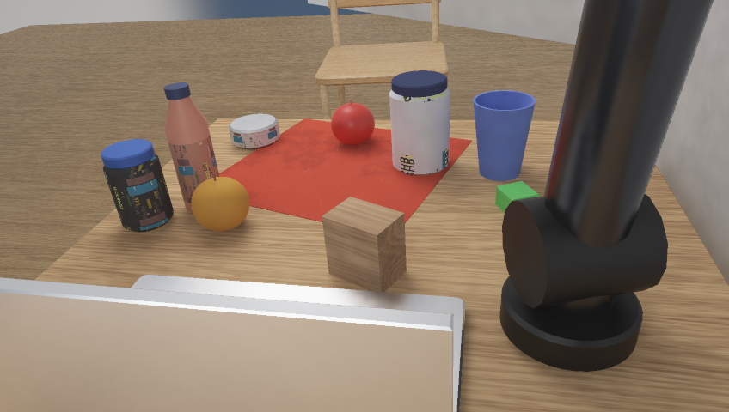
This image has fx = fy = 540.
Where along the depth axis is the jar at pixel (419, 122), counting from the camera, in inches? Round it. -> That's 29 inches.
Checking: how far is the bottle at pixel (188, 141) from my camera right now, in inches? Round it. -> About 27 inches from the camera.
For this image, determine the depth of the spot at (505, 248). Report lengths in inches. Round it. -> It's roughly 20 inches from the lens.
